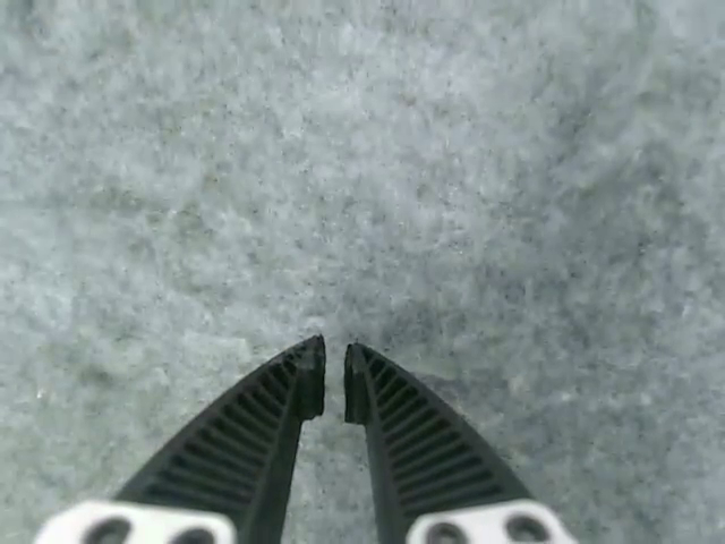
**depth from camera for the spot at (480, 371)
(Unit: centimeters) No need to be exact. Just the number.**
14

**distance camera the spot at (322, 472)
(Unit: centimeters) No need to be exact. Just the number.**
14

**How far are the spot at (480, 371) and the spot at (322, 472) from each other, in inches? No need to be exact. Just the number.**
2

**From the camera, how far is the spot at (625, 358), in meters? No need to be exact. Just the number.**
0.14

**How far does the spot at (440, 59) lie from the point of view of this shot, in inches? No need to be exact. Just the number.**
6

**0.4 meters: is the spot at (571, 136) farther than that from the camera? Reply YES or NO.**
NO.

